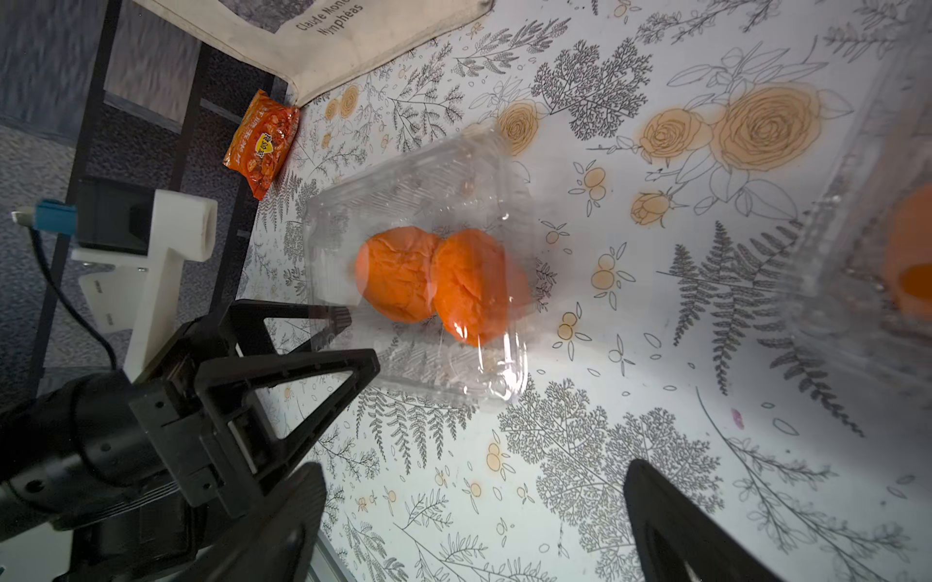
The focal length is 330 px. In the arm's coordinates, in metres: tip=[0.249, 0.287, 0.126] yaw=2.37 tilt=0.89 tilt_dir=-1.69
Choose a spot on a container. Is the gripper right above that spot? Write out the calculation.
Container: at (448, 188)
Spot straight below the gripper: (594, 424)
Gap right in the image ~ -0.109 m
Gap up in the image ~ 0.168 m
Image right, in the arm's axes = (cos(yaw), sin(yaw)) = (cos(2.37), sin(2.37)) = (-0.717, 0.697)
Image up, in the arm's axes = (-sin(yaw), cos(yaw)) = (-0.697, -0.717)
Move = gap right * image right + gap up * image up = -0.109 * (-0.717, 0.697) + 0.168 * (-0.697, -0.717) = (-0.039, -0.196) m
New position = tip + move = (0.249, 0.287) + (-0.039, -0.196) = (0.210, 0.091) m
Distance to move = sqrt((-0.039)**2 + (-0.196)**2) = 0.200 m
Lined up (within 0.02 m)? 0.200 >= 0.02, so no
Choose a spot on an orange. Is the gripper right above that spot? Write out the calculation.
Orange: at (393, 259)
Spot straight below the gripper: (594, 424)
Gap right in the image ~ -0.114 m
Gap up in the image ~ 0.097 m
Image right, in the arm's axes = (cos(yaw), sin(yaw)) = (cos(2.37), sin(2.37)) = (-0.717, 0.697)
Image up, in the arm's axes = (-sin(yaw), cos(yaw)) = (-0.697, -0.717)
Move = gap right * image right + gap up * image up = -0.114 * (-0.717, 0.697) + 0.097 * (-0.697, -0.717) = (0.014, -0.149) m
New position = tip + move = (0.249, 0.287) + (0.014, -0.149) = (0.263, 0.138) m
Distance to move = sqrt(0.014**2 + (-0.149)**2) = 0.150 m
Lined up (within 0.02 m)? 0.150 >= 0.02, so no
